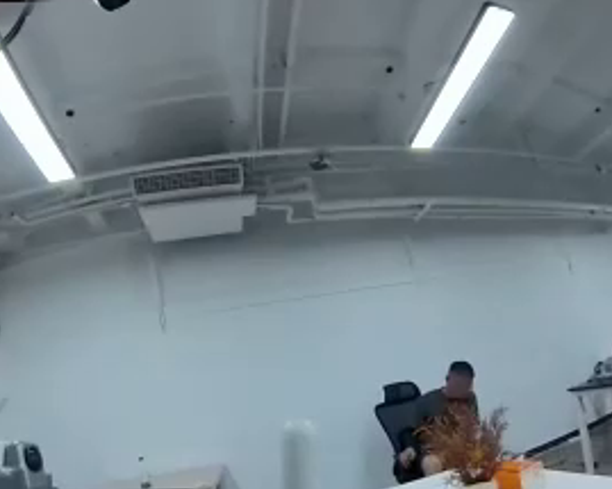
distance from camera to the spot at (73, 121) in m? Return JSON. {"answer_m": 2.46}
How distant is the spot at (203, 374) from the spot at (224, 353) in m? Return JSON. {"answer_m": 0.26}
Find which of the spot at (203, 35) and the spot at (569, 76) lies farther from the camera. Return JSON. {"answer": "spot at (569, 76)"}
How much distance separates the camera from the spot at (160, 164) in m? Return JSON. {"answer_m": 2.46}
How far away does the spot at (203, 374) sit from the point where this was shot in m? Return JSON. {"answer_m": 2.76}
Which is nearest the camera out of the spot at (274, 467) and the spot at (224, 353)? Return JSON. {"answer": "spot at (274, 467)"}
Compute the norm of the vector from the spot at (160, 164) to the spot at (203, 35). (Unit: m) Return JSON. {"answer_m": 0.94}
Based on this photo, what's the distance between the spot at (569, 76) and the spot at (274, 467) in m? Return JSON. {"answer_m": 5.06}
